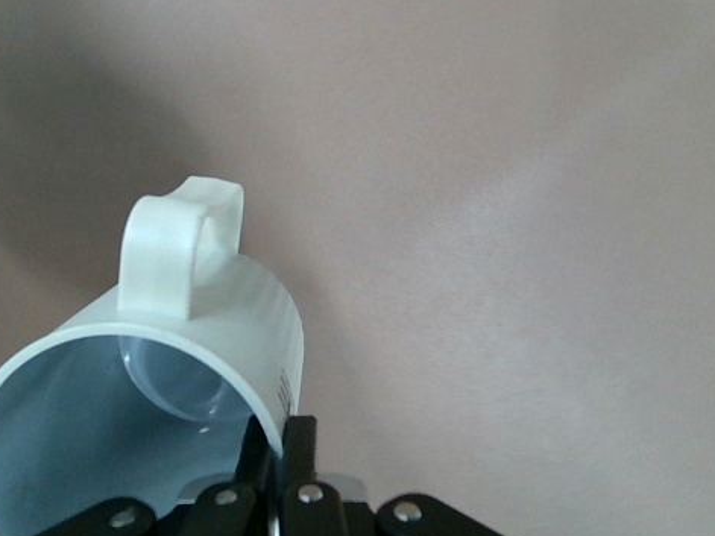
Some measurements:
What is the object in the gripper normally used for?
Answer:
Holding drinks
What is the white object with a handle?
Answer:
It is a white mug.
Along the viewing direction, how far away is the surface at (188, 111) in centimetres? A rough figure will do. Leave out the unit.
Answer:
28
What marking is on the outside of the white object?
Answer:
There are some small dark marks on its side, near the gripper.
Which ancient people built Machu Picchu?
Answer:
The Inca built Machu Picchu in the 15th century.
Is it more than 10 centimetres from the camera to the cup at (137, 397)?
Answer:
yep
